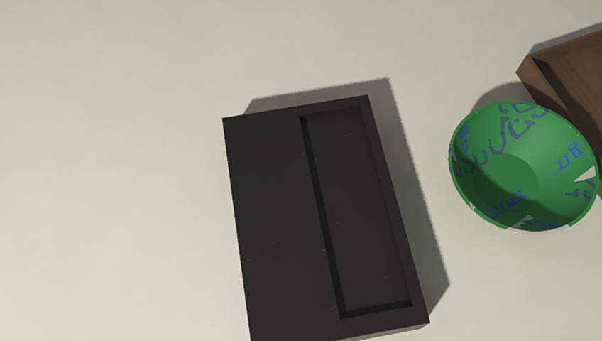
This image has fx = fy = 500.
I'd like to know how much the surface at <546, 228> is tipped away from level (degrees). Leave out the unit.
60

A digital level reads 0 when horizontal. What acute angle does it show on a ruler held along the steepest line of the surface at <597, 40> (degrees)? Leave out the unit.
90

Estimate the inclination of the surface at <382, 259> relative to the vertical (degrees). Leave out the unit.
90

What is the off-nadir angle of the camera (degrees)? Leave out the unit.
24

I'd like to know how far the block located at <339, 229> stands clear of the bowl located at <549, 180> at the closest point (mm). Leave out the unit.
33

